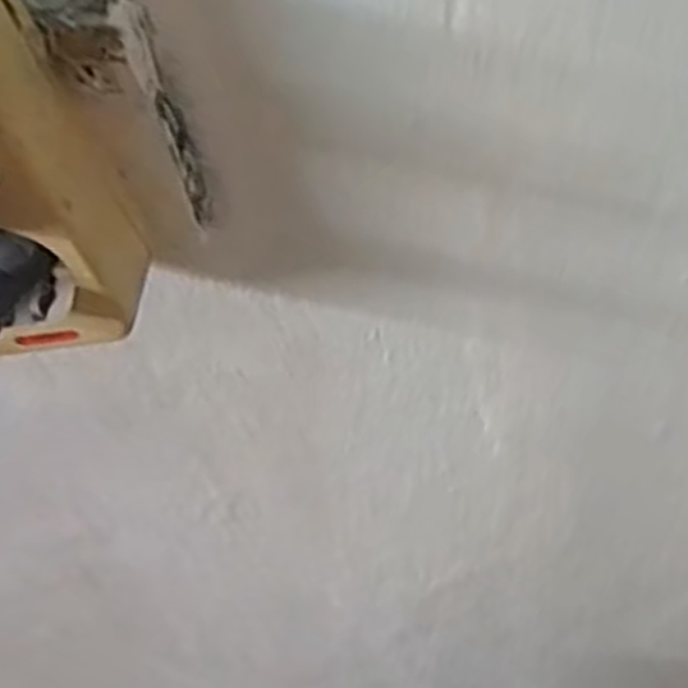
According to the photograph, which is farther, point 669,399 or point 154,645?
point 154,645

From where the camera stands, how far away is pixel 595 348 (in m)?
0.39

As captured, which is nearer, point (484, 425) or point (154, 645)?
point (484, 425)

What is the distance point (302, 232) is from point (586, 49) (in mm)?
116

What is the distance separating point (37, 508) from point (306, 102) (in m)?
0.29

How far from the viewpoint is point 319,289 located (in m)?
0.38

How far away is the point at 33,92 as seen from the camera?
0.899ft

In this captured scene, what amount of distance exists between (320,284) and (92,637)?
358 millimetres

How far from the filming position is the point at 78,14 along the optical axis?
284mm

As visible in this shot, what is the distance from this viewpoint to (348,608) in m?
0.60

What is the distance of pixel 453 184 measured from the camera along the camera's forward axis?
334mm

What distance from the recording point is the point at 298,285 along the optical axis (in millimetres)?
376

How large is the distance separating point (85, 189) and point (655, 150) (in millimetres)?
171

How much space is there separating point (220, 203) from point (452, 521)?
0.23 metres

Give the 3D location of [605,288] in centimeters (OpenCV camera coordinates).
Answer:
(9.8, -2.1, 36.6)

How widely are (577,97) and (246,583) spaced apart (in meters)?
0.37

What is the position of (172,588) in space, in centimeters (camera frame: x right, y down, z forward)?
(-9.8, 14.3, 58.0)

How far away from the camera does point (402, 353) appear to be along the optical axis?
406 millimetres

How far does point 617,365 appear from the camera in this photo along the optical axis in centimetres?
40.1

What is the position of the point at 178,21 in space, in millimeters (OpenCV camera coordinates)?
(-44, -88, 296)
